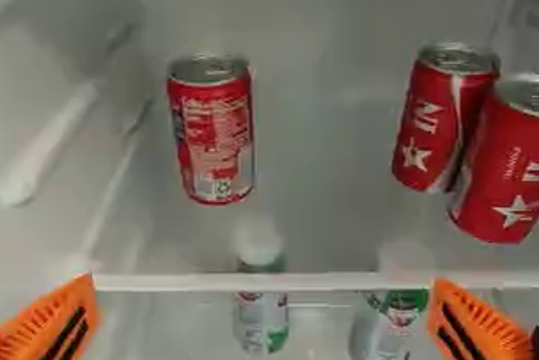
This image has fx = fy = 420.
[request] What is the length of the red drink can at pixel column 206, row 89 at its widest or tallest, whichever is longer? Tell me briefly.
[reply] Best guess, 10.8 cm.
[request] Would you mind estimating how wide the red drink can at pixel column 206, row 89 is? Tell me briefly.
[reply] Around 5.5 cm, I'd say.
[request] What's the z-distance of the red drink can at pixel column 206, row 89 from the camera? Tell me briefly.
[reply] Looks like 27.1 cm.
